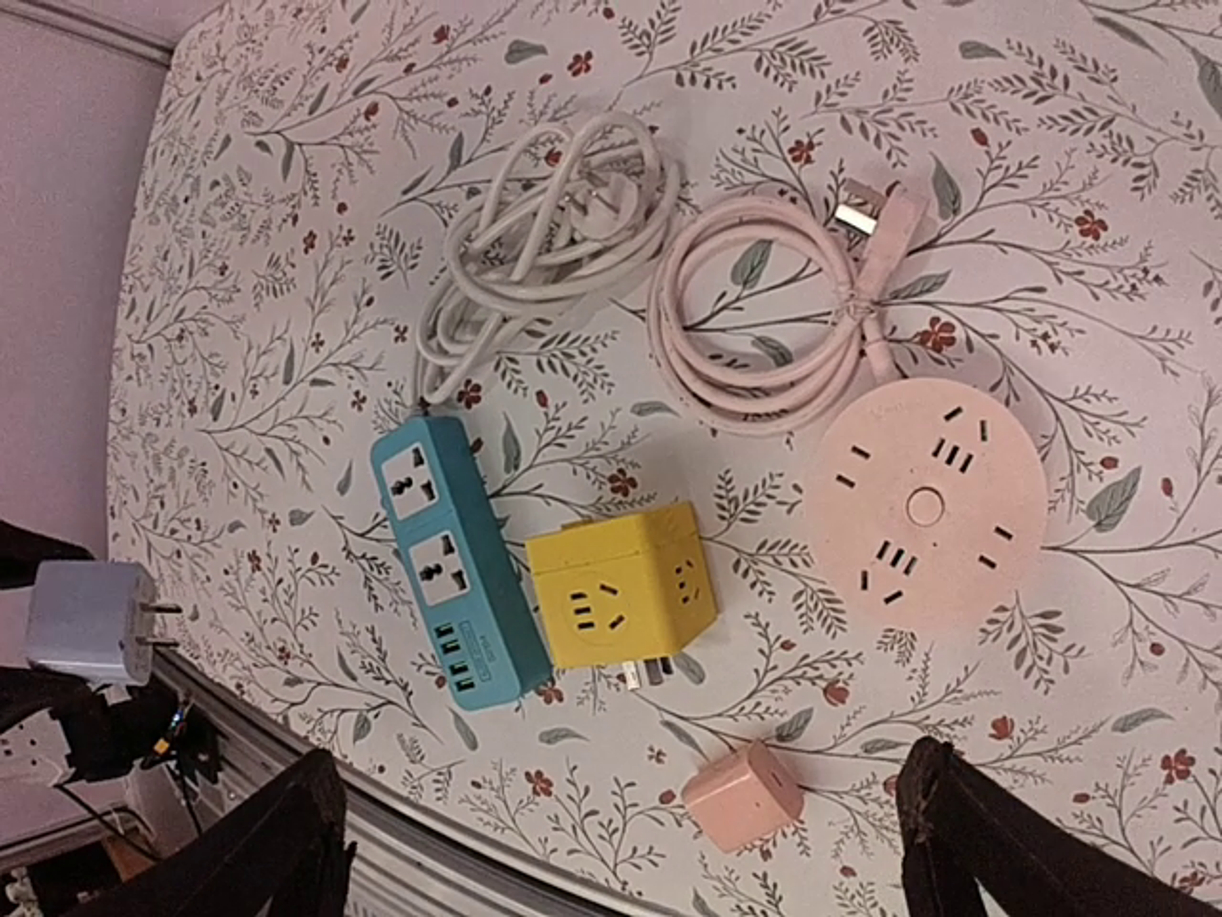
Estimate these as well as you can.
> Which edge of the photo, right or left, is the plug at (96, 610) nearer to?
Left
> Suppose a gust pushed the plug at (96, 610) rightward in the camera's view. Would that bring it nearer to the yellow cube socket at (621, 583) side to side?
Yes
> Suppose a person claims the plug at (96, 610) is closer to the lens than the yellow cube socket at (621, 583). Is that person right or wrong?
Right
